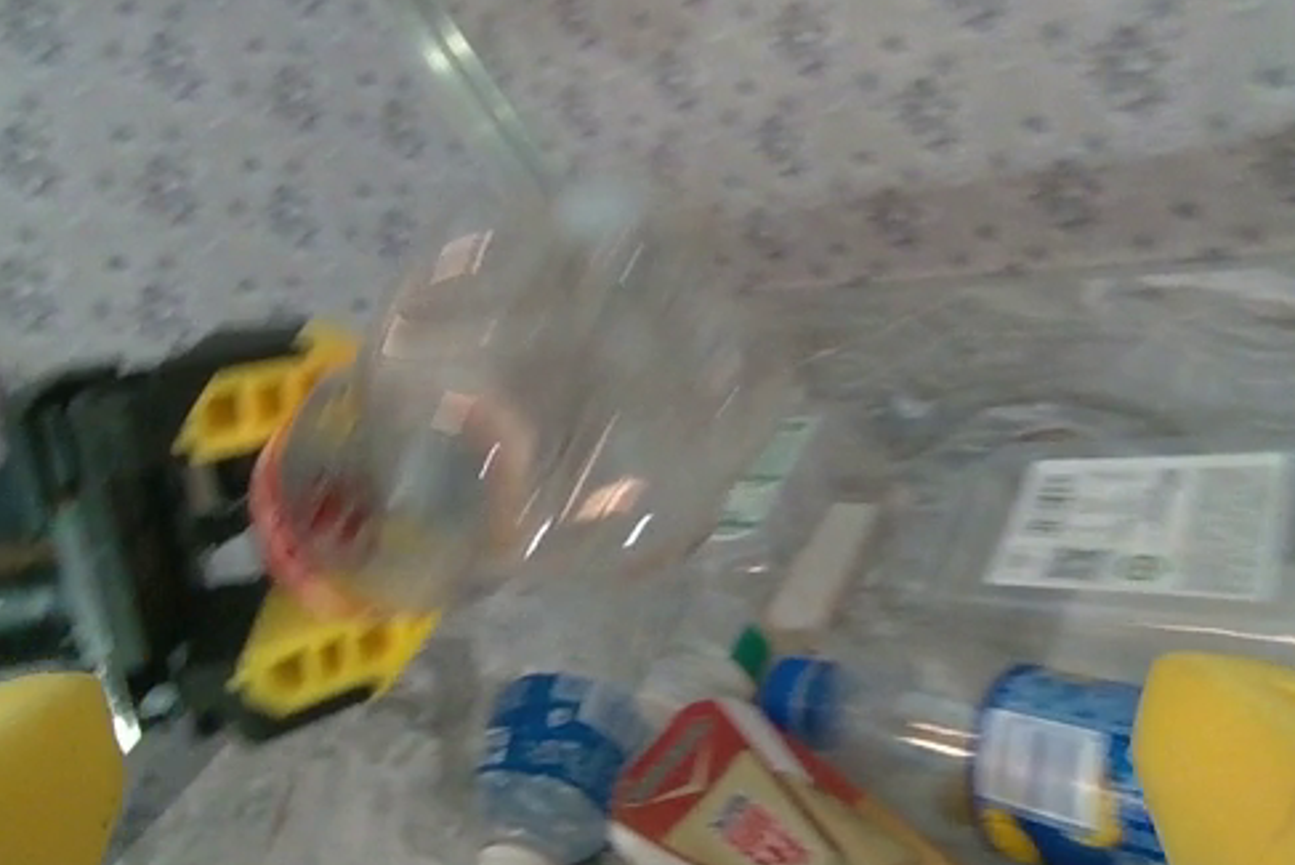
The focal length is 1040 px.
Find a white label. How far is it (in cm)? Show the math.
Location: (1134, 525)
Edge pixels: (1012, 511), (1286, 528)
Span in the image = sqrt((1286 - 1012)^2 + (528 - 511)^2) = 275 px
Real span: about 8.5 cm
Distance = focal length * real span / span in the image = 1040 * 8.5 / 275 = 32.1 cm
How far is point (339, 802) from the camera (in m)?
0.542
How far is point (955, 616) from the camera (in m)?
0.416
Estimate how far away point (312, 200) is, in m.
0.768
